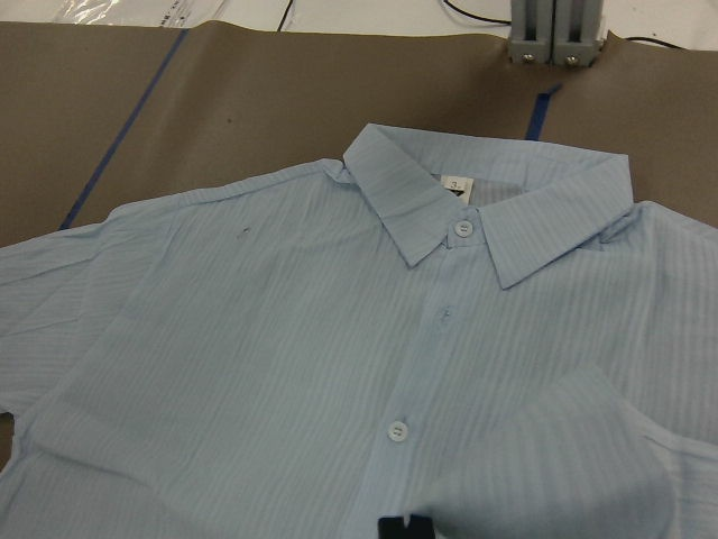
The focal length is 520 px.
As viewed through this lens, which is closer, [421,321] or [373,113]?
[421,321]

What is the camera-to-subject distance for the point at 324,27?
53.7cm

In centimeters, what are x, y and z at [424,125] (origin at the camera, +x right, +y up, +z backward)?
(5.3, 11.8, -43.1)

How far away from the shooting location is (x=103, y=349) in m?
0.415

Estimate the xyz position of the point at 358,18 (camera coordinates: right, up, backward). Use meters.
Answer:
(-0.002, 0.253, -0.527)

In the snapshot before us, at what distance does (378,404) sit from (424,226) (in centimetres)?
13.4

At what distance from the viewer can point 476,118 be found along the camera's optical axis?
1.376 ft

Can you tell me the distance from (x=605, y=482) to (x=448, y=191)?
243 mm

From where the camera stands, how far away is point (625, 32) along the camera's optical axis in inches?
16.71

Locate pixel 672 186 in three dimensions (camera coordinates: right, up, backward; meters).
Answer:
(0.211, 0.055, -0.350)

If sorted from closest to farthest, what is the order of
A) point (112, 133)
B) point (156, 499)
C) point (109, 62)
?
point (156, 499) < point (112, 133) < point (109, 62)

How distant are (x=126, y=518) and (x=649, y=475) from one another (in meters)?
0.320

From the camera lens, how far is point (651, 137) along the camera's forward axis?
1.212 feet

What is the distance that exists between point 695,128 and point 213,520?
42.0 cm

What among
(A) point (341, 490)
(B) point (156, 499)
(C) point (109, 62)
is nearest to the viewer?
(A) point (341, 490)

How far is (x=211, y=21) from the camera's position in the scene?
571 mm

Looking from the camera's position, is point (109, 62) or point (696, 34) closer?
point (696, 34)

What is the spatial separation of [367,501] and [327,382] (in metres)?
0.080

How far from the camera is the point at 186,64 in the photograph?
55.2 centimetres

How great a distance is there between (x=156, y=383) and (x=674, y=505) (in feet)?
1.118

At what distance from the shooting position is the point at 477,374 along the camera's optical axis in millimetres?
330

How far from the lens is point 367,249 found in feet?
1.282

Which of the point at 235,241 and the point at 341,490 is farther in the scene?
the point at 235,241
